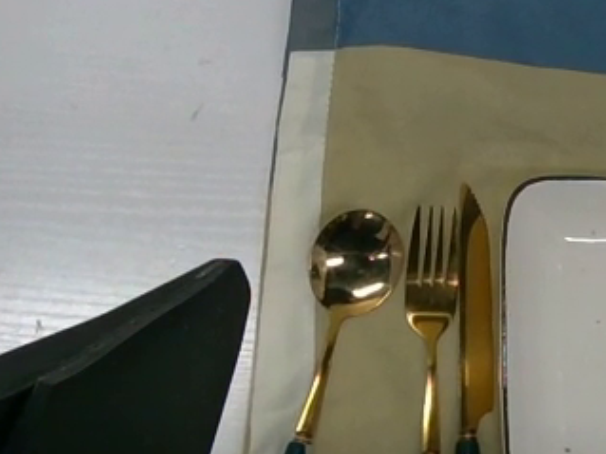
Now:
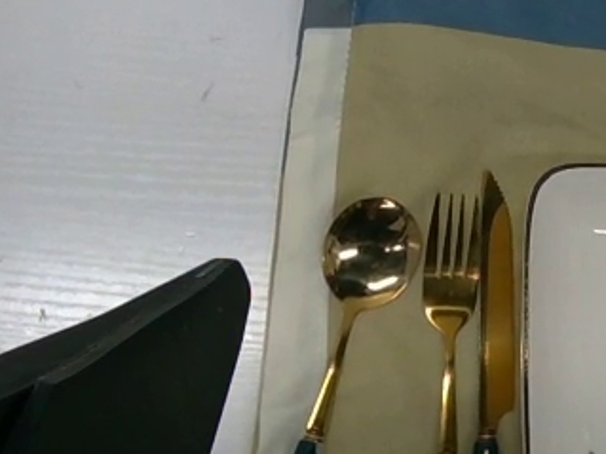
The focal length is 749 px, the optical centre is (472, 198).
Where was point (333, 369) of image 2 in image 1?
[321, 373]
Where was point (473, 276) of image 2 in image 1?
[453, 283]
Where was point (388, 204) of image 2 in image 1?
[372, 215]
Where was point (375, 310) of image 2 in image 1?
[360, 317]
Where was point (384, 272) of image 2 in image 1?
[369, 280]
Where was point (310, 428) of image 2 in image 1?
[299, 430]
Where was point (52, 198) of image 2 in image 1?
[47, 213]
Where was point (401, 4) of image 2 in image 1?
[382, 28]
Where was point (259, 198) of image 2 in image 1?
[248, 212]
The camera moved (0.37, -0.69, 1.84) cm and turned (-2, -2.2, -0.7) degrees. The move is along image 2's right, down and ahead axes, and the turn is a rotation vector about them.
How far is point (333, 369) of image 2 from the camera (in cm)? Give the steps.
In image 1: (321, 373)
Lens distortion: small
Corrected for the turn = (321, 373) rotated by (2, 2.2, 0.7) degrees = (350, 343)
Disparity in y = 343 - 369 = -26 px
Pixels from centre = 343 - 198 = 145 px
Depth = (focal length × move down - pixels from centre × move ahead) / disparity = (749 × (-0.69) - 145 × 1.84) / (-26) = (-516.81 - 266.8) / (-26) = -783.61 / (-26) = 30.1 cm
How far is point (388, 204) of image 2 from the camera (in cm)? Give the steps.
In image 1: (372, 215)
Lens distortion: small
Corrected for the turn = (372, 215) rotated by (2, 2.2, 0.7) degrees = (401, 188)
Disparity in y = 188 - 204 = -16 px
Pixels from centre = 188 - 198 = -10 px
Depth = (focal length × move down - pixels from centre × move ahead) / disparity = (749 × (-0.69) - (-10) × 1.84) / (-16) = (-516.81 - (-18.4)) / (-16) = -498.41 / (-16) = 31.2 cm
